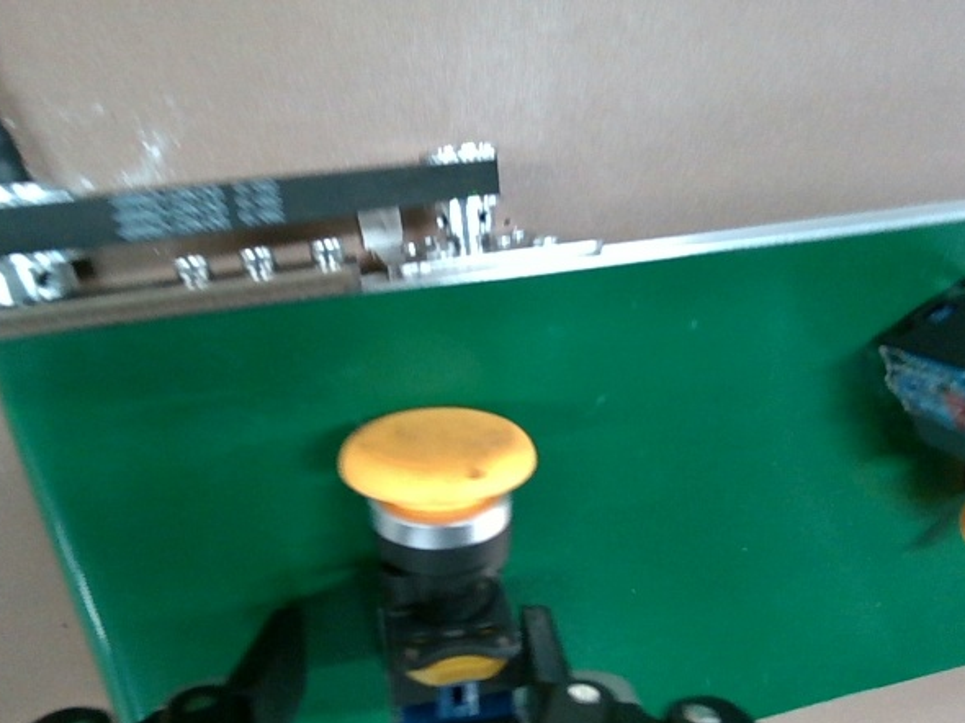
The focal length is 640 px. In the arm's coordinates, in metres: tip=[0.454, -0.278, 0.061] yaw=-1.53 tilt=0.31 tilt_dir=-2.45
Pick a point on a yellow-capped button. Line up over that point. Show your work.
Yellow-capped button: at (434, 462)
Where the gripper would land: (411, 639)
Error right in the picture ≈ 0.004 m
Error up in the picture ≈ 0.058 m
Picture right, in the arm's axes = (cos(yaw), sin(yaw)) = (cos(-1.53), sin(-1.53)) = (0.041, -0.999)
Picture up, in the arm's axes = (-sin(yaw), cos(yaw)) = (0.999, 0.041)
Move = error right × picture right + error up × picture up = 0.004 × (0.041, -0.999) + 0.058 × (0.999, 0.041) = (0.058, -0.002) m
Target = tip + move = (0.454, -0.278) + (0.058, -0.002) = (0.512, -0.280) m
Distance to move = √(0.058² + (-0.002)²) = 0.058 m
Already lined up (within 0.02 m)? 0.058 ≥ 0.02, so no
